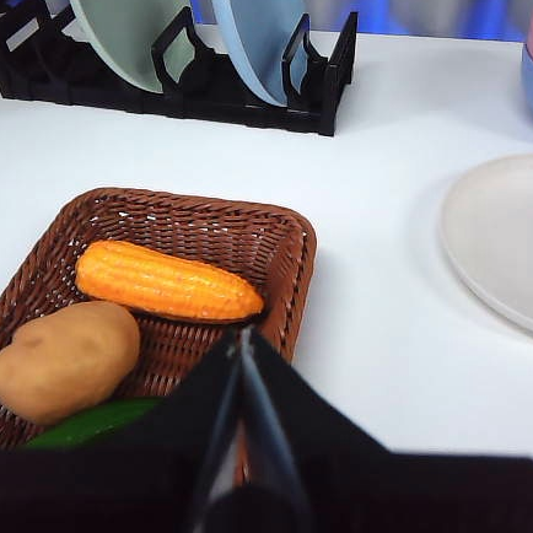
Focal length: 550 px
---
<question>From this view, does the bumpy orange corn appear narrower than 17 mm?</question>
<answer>No</answer>
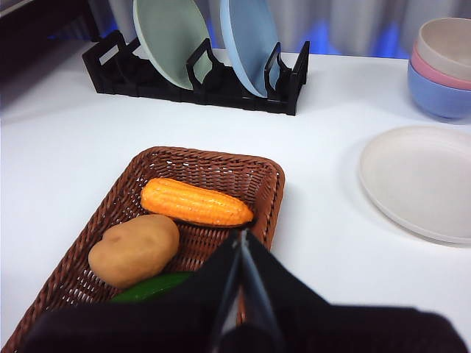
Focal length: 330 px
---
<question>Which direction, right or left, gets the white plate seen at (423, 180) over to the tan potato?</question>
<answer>Left</answer>
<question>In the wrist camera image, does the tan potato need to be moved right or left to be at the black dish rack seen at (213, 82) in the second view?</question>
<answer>Right</answer>
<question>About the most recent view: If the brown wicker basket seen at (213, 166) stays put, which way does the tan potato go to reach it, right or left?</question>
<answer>Right</answer>
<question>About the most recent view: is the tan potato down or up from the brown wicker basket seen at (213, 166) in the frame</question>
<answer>Down</answer>
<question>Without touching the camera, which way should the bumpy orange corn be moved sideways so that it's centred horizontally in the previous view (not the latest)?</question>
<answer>Right</answer>
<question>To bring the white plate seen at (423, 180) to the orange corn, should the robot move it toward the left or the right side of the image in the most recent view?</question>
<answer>Left</answer>
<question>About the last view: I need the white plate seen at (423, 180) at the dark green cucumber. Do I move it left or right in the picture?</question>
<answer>Left</answer>
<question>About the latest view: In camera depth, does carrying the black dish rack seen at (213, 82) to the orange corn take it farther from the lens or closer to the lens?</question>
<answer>Closer</answer>
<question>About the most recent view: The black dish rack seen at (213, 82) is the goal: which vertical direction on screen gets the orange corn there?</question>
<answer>Up</answer>
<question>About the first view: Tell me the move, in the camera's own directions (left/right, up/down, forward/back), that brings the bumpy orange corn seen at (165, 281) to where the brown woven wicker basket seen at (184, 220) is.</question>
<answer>8 mm right / 43 mm up / 48 mm forward</answer>
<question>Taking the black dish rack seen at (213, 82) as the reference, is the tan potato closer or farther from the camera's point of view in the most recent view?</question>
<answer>Closer</answer>
